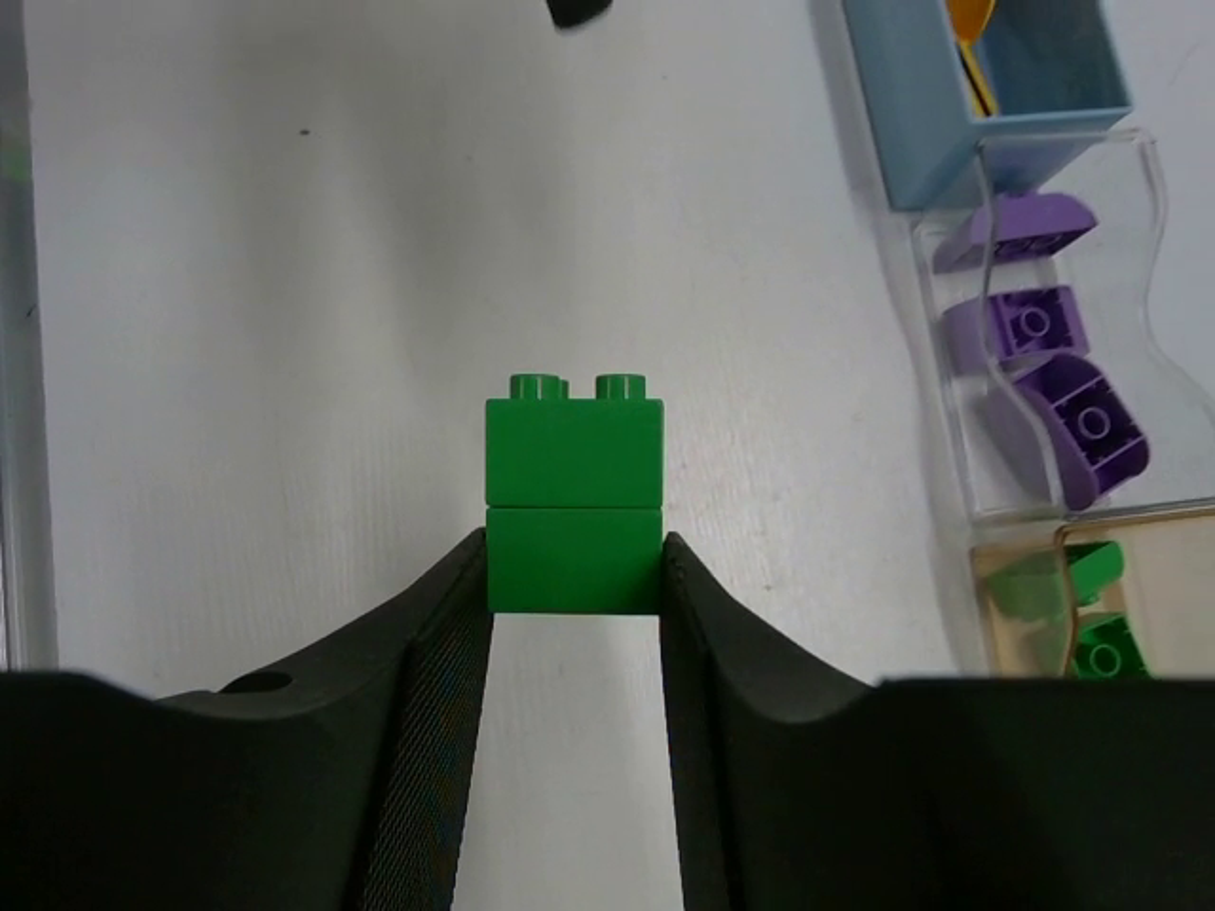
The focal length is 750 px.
If this photo were mirrored left to right, would the purple lego located at x=1035, y=321 end up on the right half?
Answer: no
Quick one: tapping the green brick located at x=559, y=560 to move it nearer the purple lego located at x=1035, y=321. right or left side, as seen in the image?
Answer: left
If pixels are streamed from the bottom row upward, does the green brick located at x=559, y=560 arrive before the purple lego located at x=1035, y=321?
Answer: yes
If they were exactly equal in size, which would fill more of the frame: the green brick located at x=559, y=560 or the green lego located at x=1107, y=653?
Answer: the green brick
Is the statement that the purple lego located at x=1035, y=321 outsizes the green brick located at x=559, y=560 in real life untrue?
Answer: no
